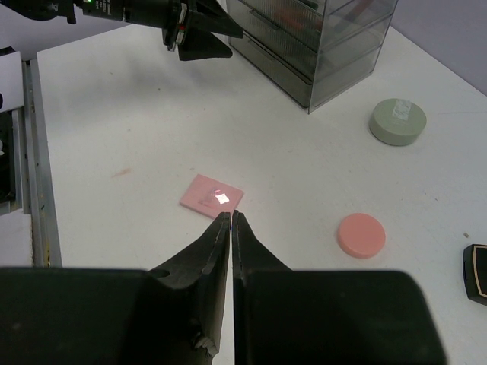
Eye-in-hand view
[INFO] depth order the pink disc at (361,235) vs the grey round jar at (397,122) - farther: grey round jar
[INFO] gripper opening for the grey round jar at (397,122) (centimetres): 7.4
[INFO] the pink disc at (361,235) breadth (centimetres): 5.6
